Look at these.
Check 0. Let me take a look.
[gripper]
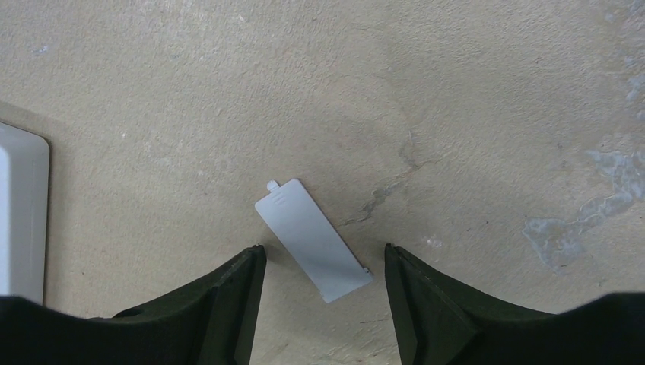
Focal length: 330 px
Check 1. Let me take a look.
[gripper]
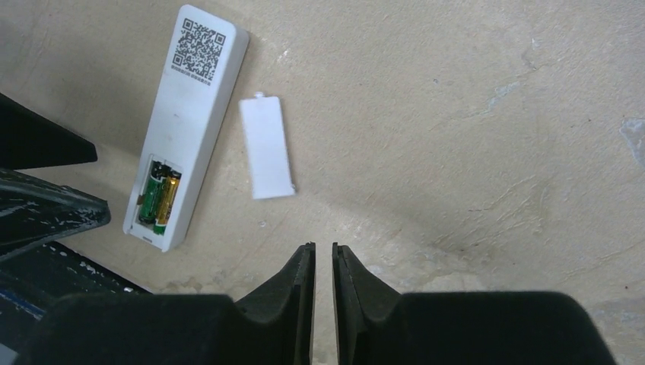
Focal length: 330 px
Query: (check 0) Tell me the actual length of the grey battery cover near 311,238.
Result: about 6.6 cm
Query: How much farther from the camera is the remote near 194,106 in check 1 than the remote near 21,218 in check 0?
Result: 4.6 cm
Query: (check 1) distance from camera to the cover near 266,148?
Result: about 20.8 cm
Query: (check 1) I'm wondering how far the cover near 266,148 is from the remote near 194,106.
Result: about 4.8 cm
